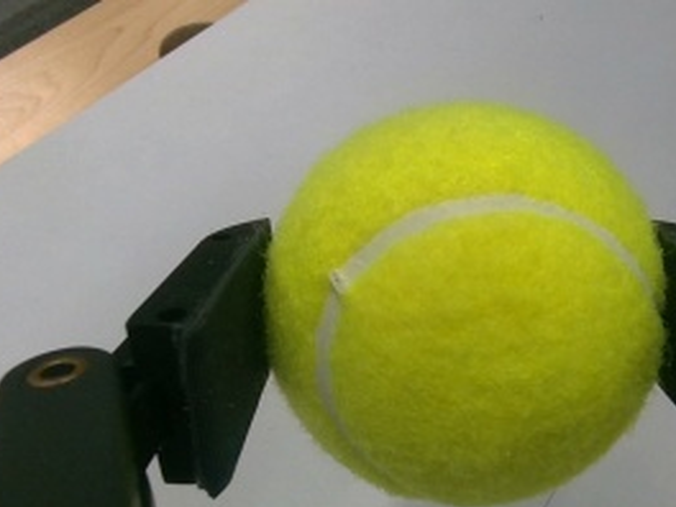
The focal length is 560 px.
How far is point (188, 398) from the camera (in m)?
0.077
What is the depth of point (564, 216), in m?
0.083
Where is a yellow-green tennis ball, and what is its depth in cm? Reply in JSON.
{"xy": [464, 288], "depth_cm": 7.9}
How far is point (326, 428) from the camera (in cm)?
9.3
